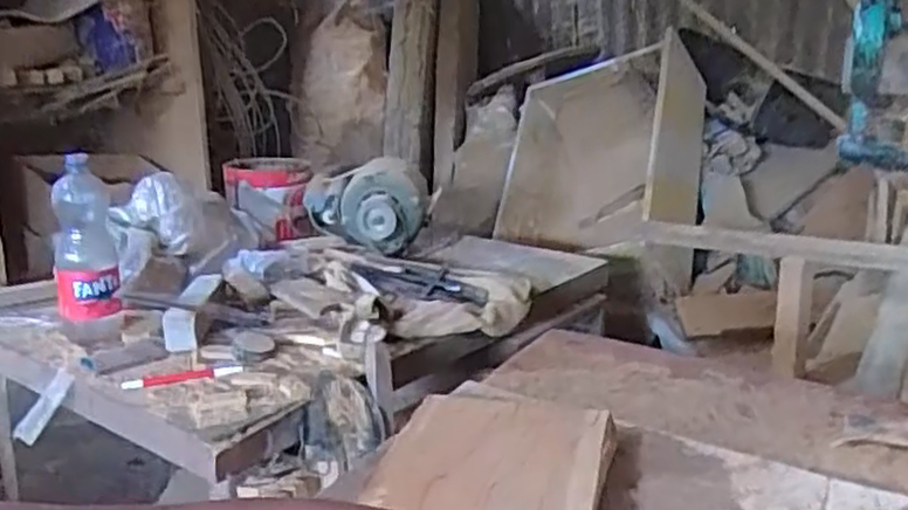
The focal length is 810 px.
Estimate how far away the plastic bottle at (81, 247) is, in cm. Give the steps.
Endpoints: (78, 153), (89, 320)
Actual span ≈ 24.1 cm
Span in pixels = sqrt((89 - 78)^2 + (320 - 153)^2) = 167 px
Distance from the camera = focal length * actual span / span in pixels = 810 * 24.1 / 167 = 116.9 cm
